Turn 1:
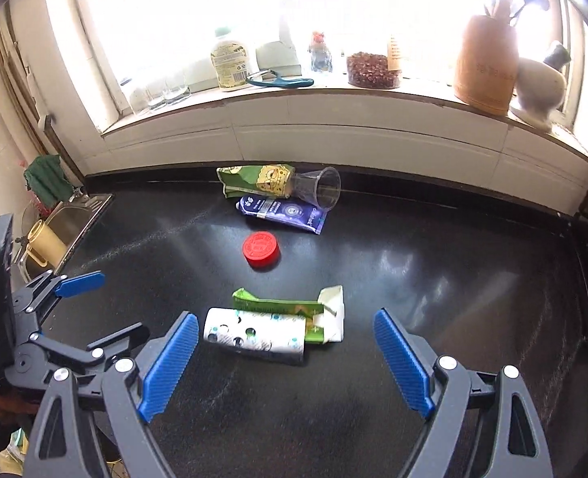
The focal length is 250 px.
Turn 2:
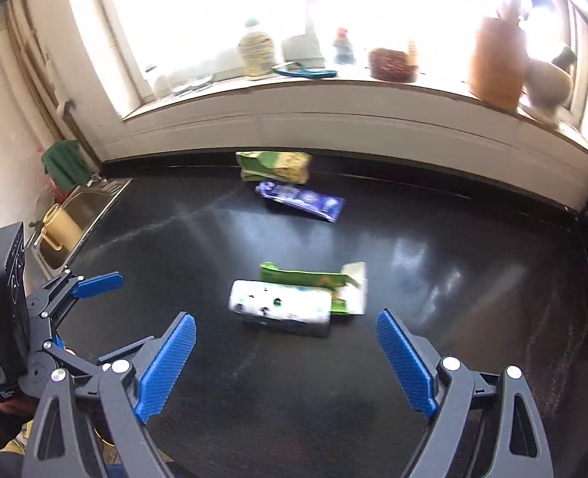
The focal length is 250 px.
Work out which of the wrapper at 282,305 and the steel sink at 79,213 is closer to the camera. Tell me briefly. The wrapper is nearer the lens.
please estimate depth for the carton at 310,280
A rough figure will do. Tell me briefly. Looks like 27 cm.
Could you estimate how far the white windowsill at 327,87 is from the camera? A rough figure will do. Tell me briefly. It's roughly 33 cm from the lens.
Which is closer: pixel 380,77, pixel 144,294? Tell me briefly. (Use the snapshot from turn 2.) Going with pixel 380,77.
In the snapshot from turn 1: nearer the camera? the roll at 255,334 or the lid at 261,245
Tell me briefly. Should be the roll.
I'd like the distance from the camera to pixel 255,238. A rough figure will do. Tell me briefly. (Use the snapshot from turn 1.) The depth is 35 cm.
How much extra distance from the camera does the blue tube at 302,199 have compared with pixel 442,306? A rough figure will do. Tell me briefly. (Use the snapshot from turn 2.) 13 cm.
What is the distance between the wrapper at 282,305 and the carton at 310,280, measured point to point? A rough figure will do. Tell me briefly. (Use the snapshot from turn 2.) My estimate is 4 cm.
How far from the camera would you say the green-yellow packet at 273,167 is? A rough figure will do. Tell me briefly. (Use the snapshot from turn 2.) 41 cm or so.
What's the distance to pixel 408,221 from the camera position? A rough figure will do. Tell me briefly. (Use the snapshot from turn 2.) The depth is 34 cm.
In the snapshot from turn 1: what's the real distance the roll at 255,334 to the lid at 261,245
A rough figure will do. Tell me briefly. Just about 13 cm.
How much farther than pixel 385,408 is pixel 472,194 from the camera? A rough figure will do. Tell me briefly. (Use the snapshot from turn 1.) Roughly 12 cm.
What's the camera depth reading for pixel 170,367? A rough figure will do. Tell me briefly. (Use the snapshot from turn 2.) Looks like 8 cm.
